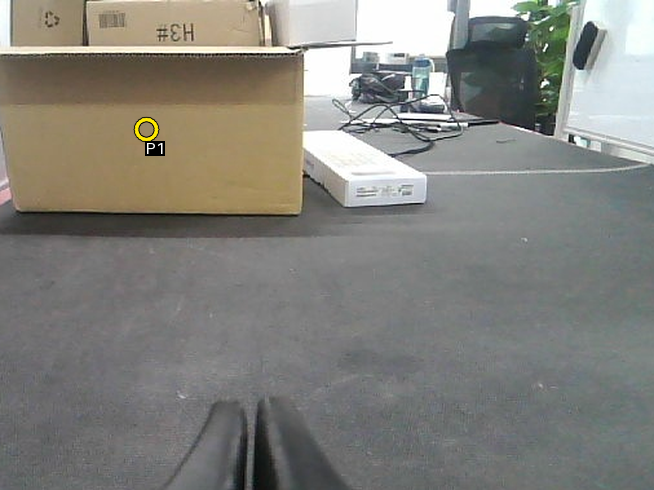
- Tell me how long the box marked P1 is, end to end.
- 43.6 centimetres
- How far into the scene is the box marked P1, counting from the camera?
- 92.6 centimetres
